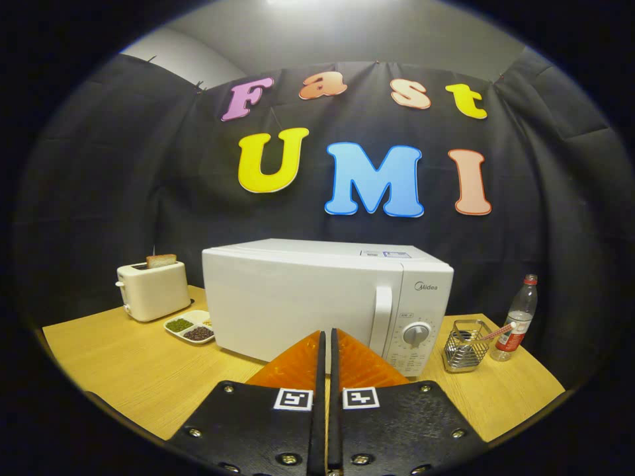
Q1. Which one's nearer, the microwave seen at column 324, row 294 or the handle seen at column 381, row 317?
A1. Looks like the handle.

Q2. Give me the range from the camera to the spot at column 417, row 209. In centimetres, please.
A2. Somewhere near 66.0 cm.

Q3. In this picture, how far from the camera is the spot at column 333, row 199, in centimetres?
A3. The camera is 72.5 cm from the spot at column 333, row 199.

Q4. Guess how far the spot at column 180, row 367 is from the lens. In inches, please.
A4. 10.4 in, roughly.

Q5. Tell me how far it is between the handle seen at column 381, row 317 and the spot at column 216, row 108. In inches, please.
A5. Around 50.5 in, point to point.

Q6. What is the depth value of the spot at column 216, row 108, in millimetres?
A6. Roughly 871 mm from the viewpoint.

